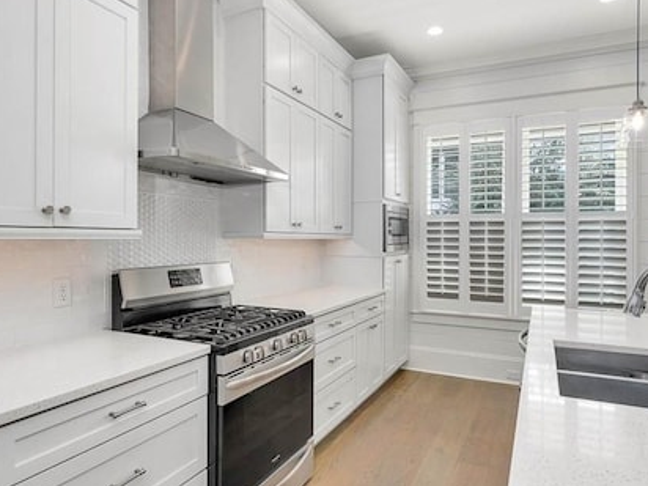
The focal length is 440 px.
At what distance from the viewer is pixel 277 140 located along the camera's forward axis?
2765 mm

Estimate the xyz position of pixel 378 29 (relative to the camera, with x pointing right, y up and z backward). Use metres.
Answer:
(0.43, 1.66, -3.46)

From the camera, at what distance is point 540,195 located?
3725mm

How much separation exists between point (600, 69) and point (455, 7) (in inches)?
56.6

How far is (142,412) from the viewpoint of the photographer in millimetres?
1520

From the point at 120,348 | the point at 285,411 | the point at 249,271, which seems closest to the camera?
the point at 120,348

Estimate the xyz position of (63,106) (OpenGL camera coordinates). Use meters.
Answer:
(-0.91, 0.48, -1.60)

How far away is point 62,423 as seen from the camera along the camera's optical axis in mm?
1287

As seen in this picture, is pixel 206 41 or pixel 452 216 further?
pixel 452 216

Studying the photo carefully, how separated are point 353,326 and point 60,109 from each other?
2166mm

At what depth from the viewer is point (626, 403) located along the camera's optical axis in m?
1.46

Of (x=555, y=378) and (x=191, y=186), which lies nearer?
(x=555, y=378)

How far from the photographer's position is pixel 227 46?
2.77 m

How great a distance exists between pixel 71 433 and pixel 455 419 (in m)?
2.68

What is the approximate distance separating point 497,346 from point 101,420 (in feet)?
11.3

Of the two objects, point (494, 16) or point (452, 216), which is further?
point (452, 216)

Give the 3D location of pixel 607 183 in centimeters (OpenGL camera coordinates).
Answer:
(231, 48, -350)

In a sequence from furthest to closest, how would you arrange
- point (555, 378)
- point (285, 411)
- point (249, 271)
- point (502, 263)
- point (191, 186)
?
point (502, 263) → point (249, 271) → point (191, 186) → point (285, 411) → point (555, 378)

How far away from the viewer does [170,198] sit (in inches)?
96.4

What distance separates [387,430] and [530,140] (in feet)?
8.79

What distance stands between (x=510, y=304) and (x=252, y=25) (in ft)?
9.89

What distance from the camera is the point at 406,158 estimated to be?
4201 millimetres

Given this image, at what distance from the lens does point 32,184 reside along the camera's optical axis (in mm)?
1504
